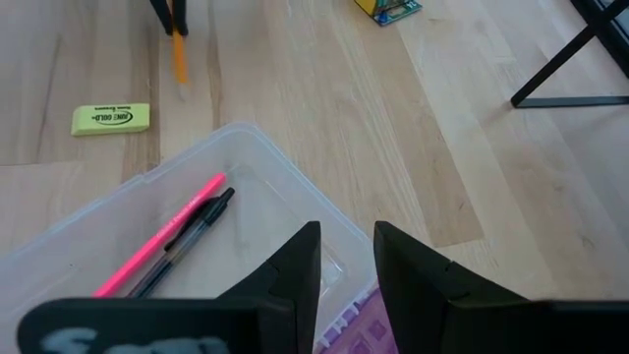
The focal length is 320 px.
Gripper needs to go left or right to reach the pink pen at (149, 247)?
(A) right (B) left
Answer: B
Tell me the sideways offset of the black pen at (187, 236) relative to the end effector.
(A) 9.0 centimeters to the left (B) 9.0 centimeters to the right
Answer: A
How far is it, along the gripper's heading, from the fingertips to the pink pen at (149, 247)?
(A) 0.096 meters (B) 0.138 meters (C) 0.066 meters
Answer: C
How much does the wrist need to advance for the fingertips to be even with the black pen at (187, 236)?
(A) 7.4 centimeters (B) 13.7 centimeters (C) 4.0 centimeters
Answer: A
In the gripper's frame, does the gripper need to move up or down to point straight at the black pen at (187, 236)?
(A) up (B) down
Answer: B
